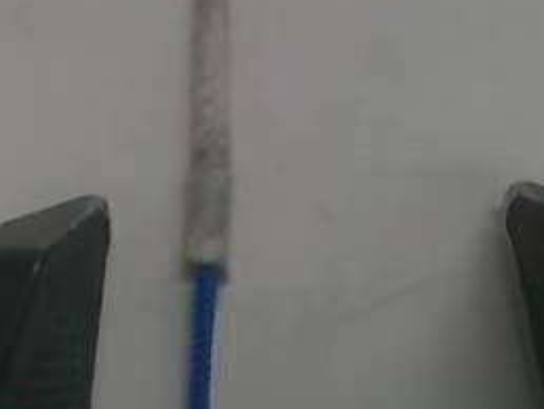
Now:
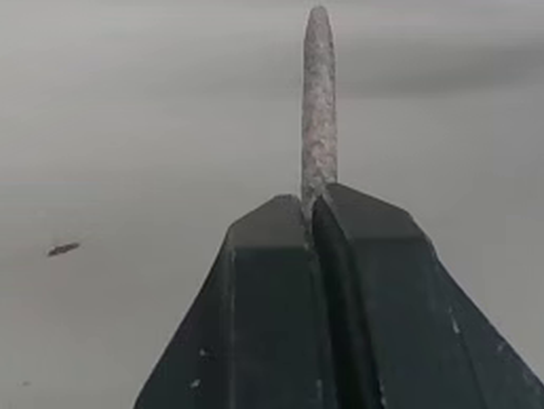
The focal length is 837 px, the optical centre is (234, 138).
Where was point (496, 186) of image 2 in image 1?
out of view
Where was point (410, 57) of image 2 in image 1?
out of view
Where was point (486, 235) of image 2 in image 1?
out of view
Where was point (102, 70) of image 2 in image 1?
out of view
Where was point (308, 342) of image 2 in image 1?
on the gripper
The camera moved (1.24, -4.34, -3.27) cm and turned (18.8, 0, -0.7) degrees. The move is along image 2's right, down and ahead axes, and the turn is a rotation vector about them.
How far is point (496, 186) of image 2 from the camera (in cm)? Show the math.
Match in image 1: out of view, so can't triangulate
Estimated depth ≈ 22.0 cm
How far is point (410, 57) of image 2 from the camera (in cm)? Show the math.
Match in image 1: out of view, so can't triangulate
Estimated depth ≈ 26.6 cm
